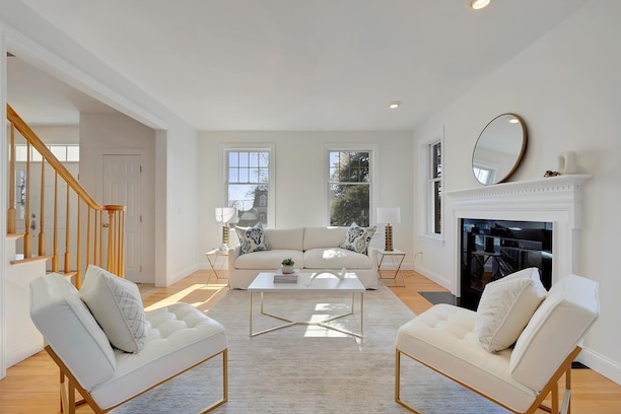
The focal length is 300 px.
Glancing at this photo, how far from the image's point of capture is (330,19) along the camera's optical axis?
2392 millimetres

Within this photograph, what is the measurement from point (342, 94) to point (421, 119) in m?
1.80

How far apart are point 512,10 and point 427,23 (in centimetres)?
59

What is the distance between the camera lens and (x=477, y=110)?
3640mm

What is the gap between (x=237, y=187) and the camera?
5.79 meters

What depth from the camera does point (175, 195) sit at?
4707 mm

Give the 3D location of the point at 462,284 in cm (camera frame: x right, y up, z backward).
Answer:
(190, -98, -384)

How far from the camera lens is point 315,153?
5.72 meters

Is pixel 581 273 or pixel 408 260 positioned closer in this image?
pixel 581 273

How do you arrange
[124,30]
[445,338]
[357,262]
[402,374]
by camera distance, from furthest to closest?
1. [357,262]
2. [124,30]
3. [402,374]
4. [445,338]

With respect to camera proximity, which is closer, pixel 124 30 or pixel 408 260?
pixel 124 30

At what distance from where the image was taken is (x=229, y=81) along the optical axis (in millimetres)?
3482

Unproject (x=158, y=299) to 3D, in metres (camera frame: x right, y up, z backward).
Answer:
(-1.92, -1.17, -3.78)

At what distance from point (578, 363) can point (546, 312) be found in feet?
5.09

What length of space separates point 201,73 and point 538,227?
3.60 metres

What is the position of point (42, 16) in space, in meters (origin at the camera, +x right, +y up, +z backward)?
(-2.09, 1.48, -2.35)

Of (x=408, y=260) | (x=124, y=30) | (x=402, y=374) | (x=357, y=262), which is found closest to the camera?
(x=402, y=374)

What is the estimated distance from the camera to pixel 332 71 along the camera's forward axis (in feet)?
10.7

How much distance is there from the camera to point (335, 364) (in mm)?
2216

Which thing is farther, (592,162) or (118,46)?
(118,46)

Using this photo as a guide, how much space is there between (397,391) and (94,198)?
4.95m

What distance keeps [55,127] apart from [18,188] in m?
1.20

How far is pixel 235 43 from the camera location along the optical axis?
105 inches
